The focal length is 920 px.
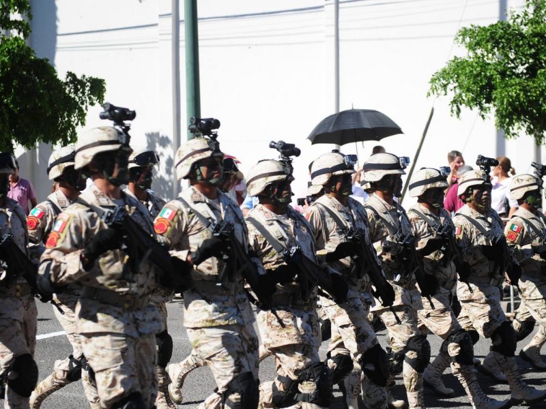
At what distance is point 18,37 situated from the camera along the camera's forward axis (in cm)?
1498

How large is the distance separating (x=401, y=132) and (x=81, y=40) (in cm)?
1009

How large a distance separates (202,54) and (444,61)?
524 centimetres

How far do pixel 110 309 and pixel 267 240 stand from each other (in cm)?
173

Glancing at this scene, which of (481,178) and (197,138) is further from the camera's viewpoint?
(481,178)

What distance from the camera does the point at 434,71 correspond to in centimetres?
1734

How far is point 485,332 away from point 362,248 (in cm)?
180

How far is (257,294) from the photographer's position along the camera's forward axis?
6285 mm

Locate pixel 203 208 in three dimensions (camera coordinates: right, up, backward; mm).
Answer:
(-463, -30, -6168)

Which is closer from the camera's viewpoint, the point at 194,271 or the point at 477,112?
the point at 194,271

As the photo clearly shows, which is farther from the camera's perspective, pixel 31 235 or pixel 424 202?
pixel 424 202

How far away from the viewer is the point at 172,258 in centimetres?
541

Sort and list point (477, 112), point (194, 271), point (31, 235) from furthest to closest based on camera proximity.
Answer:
point (477, 112) > point (31, 235) > point (194, 271)

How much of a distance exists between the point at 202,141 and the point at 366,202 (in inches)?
101

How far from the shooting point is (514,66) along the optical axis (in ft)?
45.2

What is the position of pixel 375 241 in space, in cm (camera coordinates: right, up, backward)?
(91, -33, -824)

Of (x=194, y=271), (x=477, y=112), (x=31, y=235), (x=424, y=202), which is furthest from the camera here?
(x=477, y=112)

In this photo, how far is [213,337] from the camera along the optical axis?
5.96 metres

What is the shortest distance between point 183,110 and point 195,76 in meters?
7.57

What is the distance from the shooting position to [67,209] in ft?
17.7

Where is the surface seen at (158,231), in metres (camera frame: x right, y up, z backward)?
(-0.76, -0.18, -6.10)

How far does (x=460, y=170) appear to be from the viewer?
38.2 ft

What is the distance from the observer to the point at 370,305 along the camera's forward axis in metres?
7.77
